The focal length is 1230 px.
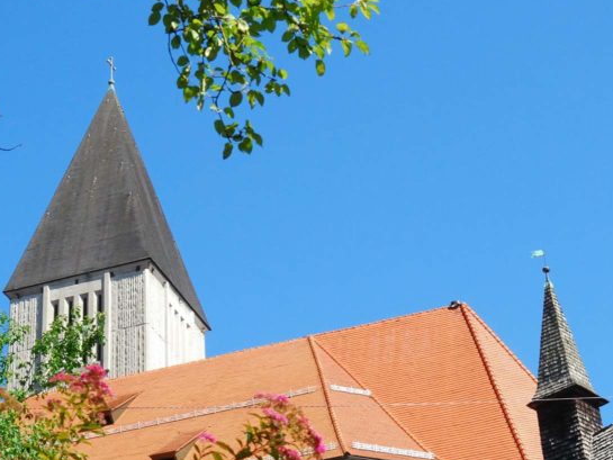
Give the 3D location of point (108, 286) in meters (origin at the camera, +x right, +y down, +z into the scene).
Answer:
(-9.41, 2.68, 58.54)

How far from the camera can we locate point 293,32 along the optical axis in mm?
8782

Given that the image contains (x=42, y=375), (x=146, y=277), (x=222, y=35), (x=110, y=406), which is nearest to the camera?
(x=110, y=406)

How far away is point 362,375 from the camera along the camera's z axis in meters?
27.2

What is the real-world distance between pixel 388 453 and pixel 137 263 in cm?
3909

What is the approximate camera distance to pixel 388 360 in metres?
27.6

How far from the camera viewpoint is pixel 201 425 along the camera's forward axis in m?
23.8

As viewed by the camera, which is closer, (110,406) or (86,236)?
(110,406)

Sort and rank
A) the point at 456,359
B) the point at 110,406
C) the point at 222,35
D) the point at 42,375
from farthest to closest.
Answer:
1. the point at 456,359
2. the point at 42,375
3. the point at 222,35
4. the point at 110,406

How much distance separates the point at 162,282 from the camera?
60713 millimetres

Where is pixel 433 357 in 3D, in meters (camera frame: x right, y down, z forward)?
(2.82, 2.82, 27.24)

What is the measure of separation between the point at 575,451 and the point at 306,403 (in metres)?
5.13

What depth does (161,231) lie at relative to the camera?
62.5 meters

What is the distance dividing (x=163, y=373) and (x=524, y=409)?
8.58m

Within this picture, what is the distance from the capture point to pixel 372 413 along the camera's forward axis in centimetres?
2322

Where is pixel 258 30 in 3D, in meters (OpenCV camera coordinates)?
(-0.34, -1.40, 8.75)

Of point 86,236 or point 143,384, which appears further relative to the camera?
point 86,236

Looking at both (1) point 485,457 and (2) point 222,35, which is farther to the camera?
(1) point 485,457

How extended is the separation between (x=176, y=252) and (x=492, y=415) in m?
40.7

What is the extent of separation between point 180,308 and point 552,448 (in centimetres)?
4120

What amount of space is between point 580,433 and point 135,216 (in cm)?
3960

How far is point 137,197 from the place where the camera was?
61033 mm

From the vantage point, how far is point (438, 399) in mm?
25584
